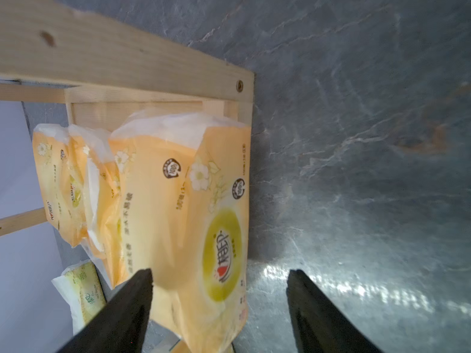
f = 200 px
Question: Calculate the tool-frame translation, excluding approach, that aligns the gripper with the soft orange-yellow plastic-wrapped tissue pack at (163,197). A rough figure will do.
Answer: 27mm left, 31mm up

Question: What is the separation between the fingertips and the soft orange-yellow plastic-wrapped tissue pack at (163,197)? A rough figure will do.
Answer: 46mm

